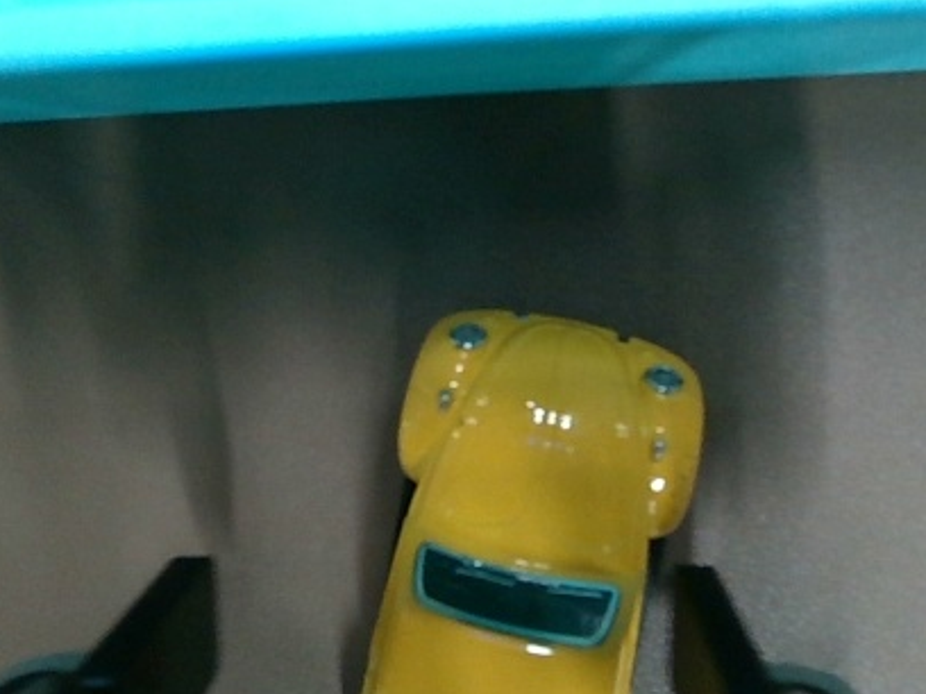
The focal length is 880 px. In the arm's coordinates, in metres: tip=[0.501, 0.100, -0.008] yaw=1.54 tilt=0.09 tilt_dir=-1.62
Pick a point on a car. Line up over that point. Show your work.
Car: pixel (527, 565)
Where the gripper would land: (444, 623)
Error right in the picture ≈ 0.018 m
Error up in the picture ≈ 0.025 m
Picture right, in the arm's axes = (cos(yaw), sin(yaw)) = (cos(1.54), sin(1.54)) = (0.031, 1.000)
Picture up, in the arm's axes = (-sin(yaw), cos(yaw)) = (-1.000, 0.031)
Move = error right × picture right + error up × picture up = 0.018 × (0.031, 1.000) + 0.025 × (-1.000, 0.031) = (-0.024, 0.019) m
Target = tip + move = (0.501, 0.100) + (-0.024, 0.019) = (0.477, 0.119) m
Length of the move = √((-0.024)² + 0.019²) = 0.031 m
Lined up before the move (within 0.02 m)? 0.031 ≥ 0.02, so no
